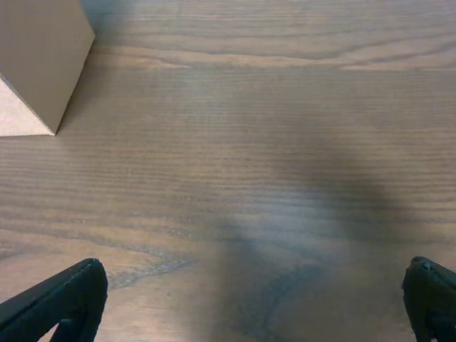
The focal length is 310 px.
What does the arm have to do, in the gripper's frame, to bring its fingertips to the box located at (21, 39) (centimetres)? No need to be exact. Left: 16 cm; up: 7 cm; forward: 16 cm.
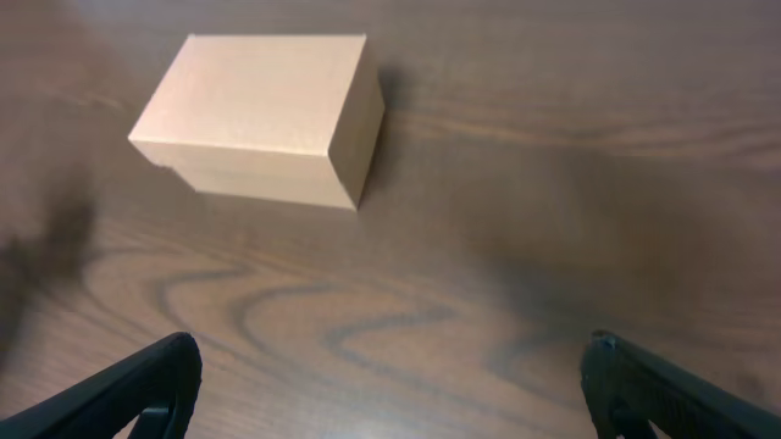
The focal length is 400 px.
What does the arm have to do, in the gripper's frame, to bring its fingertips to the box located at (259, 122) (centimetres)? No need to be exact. Left: 11 cm; up: 1 cm; forward: 26 cm.
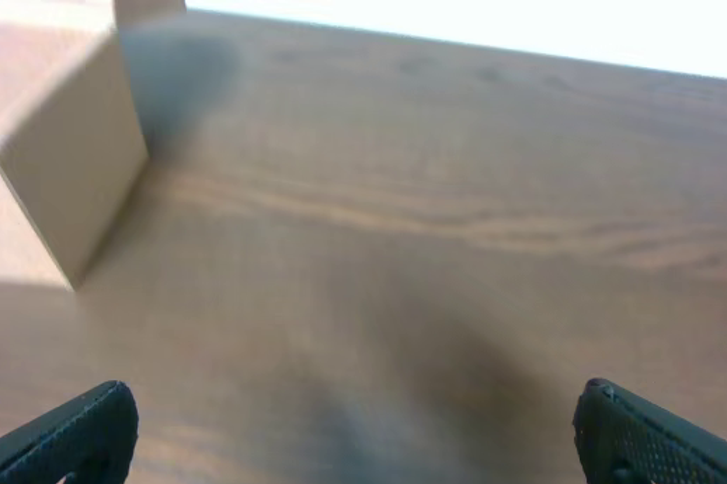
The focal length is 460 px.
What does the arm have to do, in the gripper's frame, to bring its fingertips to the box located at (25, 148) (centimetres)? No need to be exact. Left: 15 cm; up: 3 cm; forward: 14 cm.
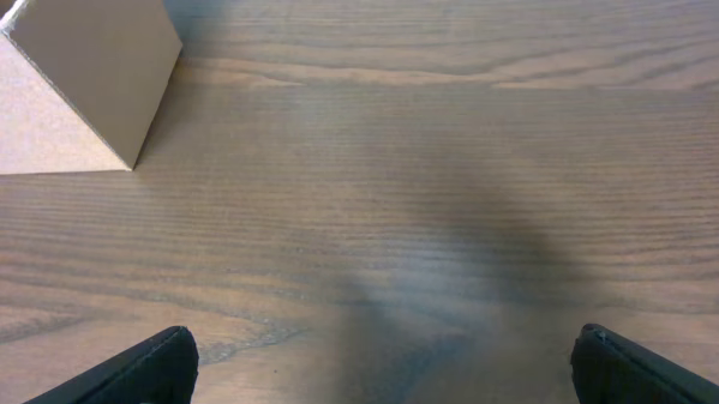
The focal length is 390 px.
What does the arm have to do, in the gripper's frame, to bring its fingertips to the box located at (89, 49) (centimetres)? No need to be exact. Left: 16 cm; up: 7 cm; forward: 16 cm.
